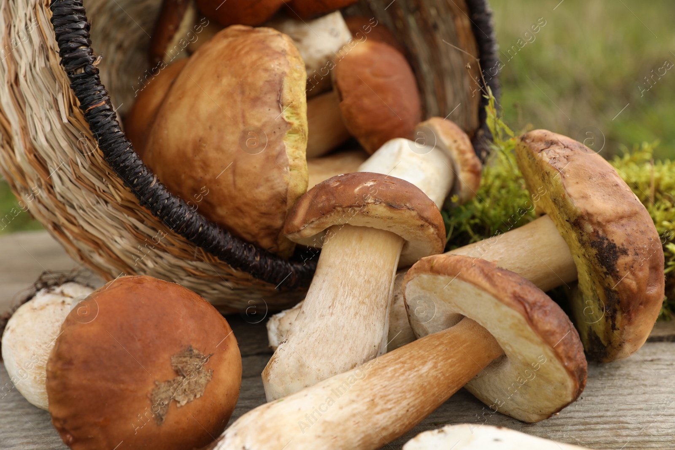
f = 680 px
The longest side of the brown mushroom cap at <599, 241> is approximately 3.9 inches.
